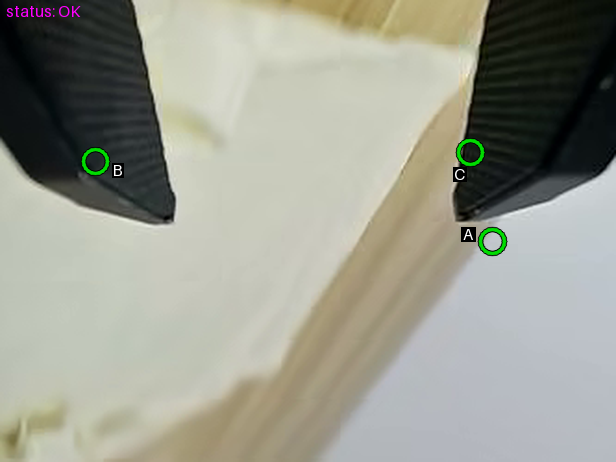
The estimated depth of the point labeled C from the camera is 9.5 cm.
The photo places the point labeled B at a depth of 7.4 cm.
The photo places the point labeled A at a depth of 67.2 cm.
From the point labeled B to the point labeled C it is 5.9 cm.
